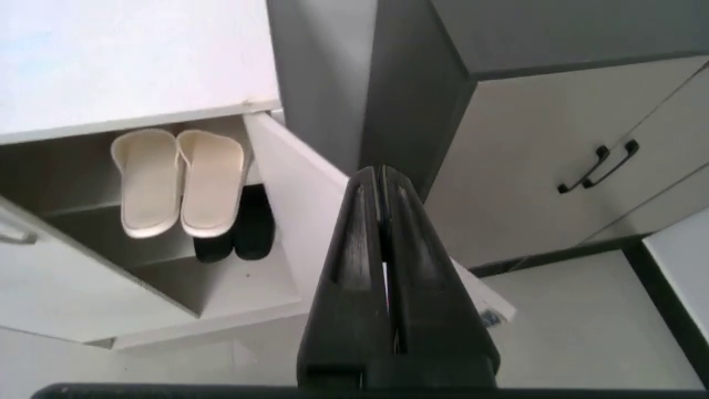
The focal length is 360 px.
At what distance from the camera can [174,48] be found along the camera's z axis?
1.140 ft

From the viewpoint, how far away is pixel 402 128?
1.863 ft

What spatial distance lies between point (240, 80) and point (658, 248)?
1.327 meters

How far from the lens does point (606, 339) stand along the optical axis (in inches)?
42.56

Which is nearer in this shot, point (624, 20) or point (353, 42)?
point (624, 20)

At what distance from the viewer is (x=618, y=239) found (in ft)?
3.513

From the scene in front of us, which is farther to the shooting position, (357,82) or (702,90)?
(357,82)

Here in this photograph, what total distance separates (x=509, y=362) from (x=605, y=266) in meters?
0.477

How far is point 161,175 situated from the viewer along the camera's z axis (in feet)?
1.723

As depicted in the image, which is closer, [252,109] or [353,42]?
[252,109]

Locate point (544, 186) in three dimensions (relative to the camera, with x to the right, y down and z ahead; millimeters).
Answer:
(324, -17, 603)

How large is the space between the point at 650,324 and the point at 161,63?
144.2 centimetres

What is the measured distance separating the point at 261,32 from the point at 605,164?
55.4 cm

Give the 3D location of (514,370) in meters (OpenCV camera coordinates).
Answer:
(0.471, 0.499, 1.032)

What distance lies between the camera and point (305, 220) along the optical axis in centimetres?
42.2

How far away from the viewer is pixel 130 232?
484mm

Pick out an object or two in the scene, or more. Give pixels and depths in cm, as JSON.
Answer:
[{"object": "black handle", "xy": [598, 165], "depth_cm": 55.3}]

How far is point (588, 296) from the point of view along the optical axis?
1.132 metres
